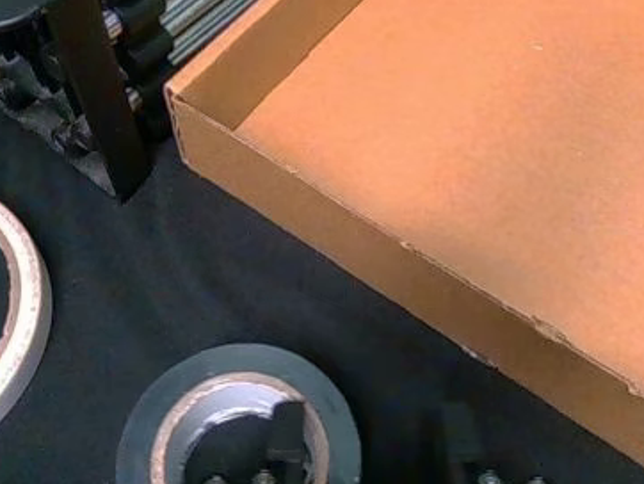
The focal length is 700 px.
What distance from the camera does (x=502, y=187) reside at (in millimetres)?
242

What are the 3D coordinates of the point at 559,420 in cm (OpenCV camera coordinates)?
(6.9, 5.2, 20.3)

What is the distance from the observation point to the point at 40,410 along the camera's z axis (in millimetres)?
203

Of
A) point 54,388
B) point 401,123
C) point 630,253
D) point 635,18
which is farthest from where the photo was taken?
point 635,18

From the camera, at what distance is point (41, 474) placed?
194mm

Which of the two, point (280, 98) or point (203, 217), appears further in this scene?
point (280, 98)

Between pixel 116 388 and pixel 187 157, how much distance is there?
3.14 inches

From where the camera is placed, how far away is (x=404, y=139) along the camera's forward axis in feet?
0.82

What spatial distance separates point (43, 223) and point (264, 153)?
0.08 meters

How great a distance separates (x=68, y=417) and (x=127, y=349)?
0.02 metres

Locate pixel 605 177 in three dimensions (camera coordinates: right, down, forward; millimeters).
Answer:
(101, -23, 245)

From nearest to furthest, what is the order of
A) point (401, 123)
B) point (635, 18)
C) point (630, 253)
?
point (630, 253)
point (401, 123)
point (635, 18)

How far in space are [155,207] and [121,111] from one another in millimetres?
41

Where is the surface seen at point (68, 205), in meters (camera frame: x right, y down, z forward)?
(-0.085, -0.012, 0.237)

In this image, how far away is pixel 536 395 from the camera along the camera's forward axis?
8.13 inches

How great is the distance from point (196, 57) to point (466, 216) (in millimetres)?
102

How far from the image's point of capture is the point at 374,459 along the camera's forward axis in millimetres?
197

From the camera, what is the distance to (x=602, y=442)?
7.89 inches

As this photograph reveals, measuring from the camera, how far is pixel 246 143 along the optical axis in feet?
0.67

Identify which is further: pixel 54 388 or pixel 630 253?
pixel 630 253

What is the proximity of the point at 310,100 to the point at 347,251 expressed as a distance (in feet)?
0.24

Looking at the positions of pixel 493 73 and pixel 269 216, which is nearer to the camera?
pixel 269 216

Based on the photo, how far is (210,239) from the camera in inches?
9.11
